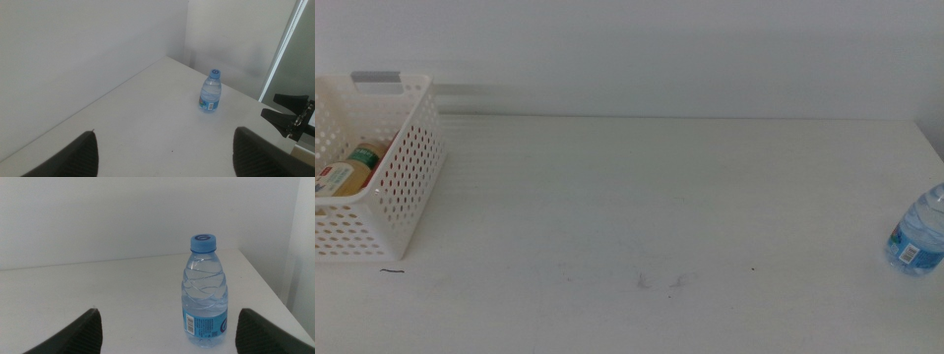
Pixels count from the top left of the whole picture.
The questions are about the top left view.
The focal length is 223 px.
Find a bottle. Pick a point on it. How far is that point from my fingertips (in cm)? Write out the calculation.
Where the fingertips would meet: pixel (164, 146), depth ≈ 11.9 cm
Bottle: pixel (209, 92), depth ≈ 66.9 cm
Forward = object depth - fingertip depth = 66.9 - 11.9 = 55.0 cm
Right of the fingertips ≈ 15.4 cm
Down from the fingertips ≈ -2.0 cm
Total distance = √(forward² + right² + down²) = √(55.0² + 15.4² + (-2.0)²) = 57.2 cm
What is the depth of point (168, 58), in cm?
100.4
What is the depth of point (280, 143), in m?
0.66
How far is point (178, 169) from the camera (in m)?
0.62
